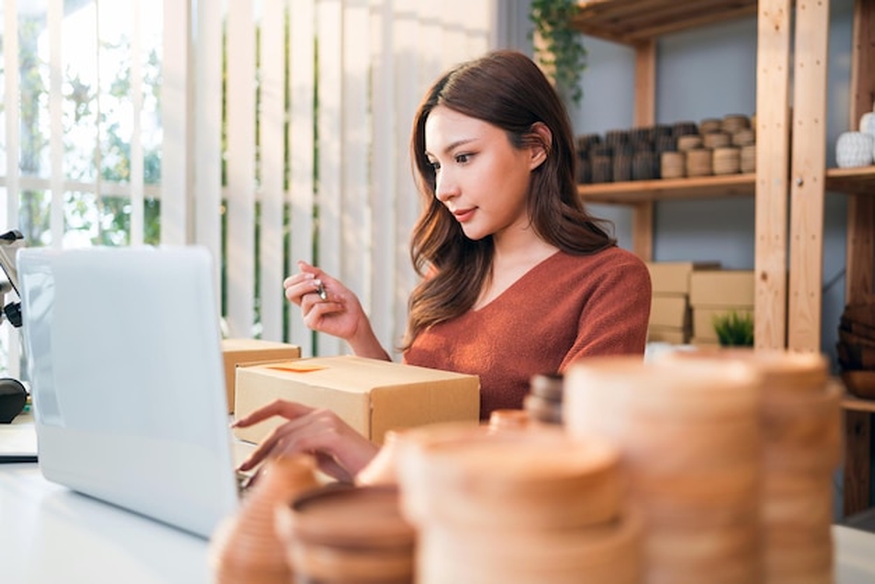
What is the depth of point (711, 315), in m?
2.559
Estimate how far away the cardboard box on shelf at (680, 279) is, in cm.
262.3
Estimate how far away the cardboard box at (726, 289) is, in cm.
252.0
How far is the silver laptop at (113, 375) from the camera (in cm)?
80.0
